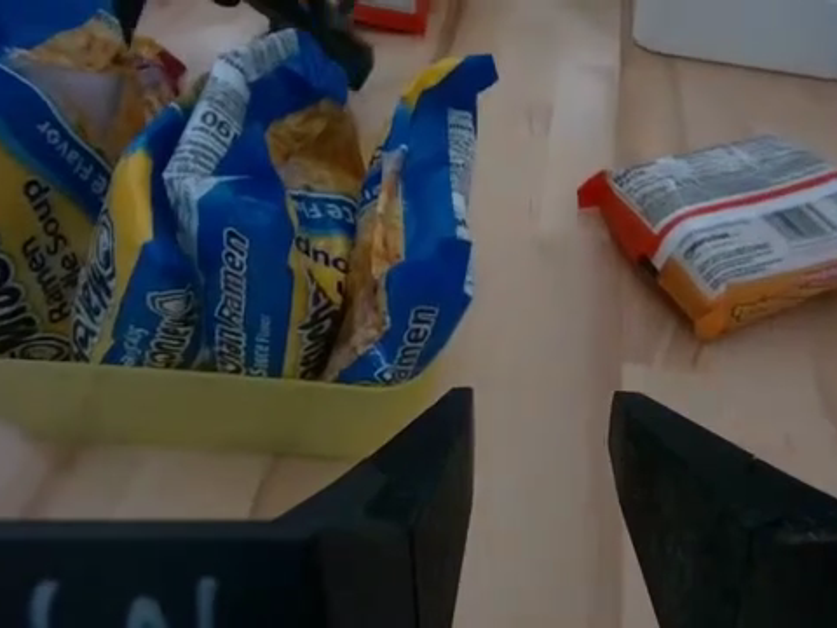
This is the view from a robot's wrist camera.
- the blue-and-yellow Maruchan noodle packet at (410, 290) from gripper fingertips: 53 mm
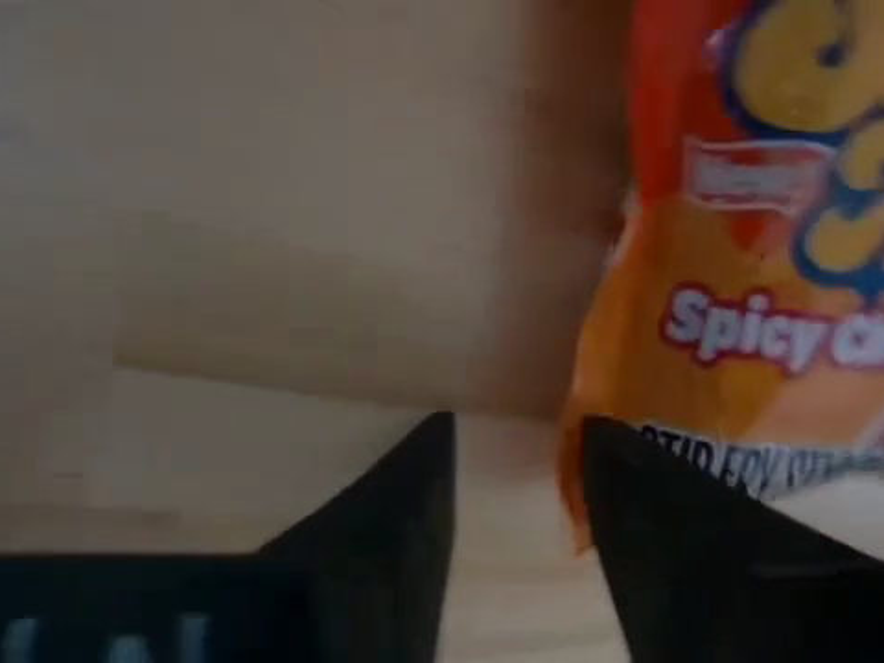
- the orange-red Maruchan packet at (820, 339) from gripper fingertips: 56 mm
